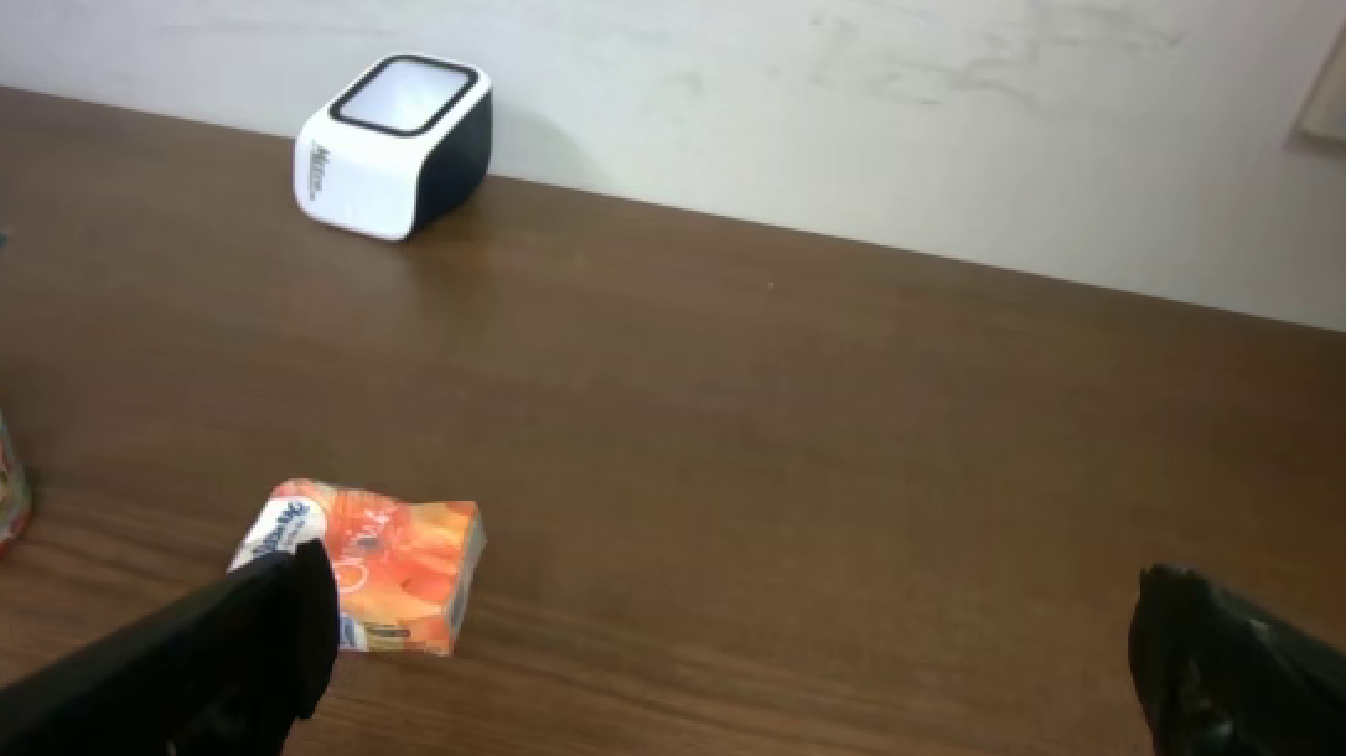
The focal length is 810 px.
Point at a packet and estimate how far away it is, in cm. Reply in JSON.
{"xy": [405, 546], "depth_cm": 27.6}
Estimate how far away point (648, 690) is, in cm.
27.1
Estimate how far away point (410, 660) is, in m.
0.268
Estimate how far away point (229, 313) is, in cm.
42.7
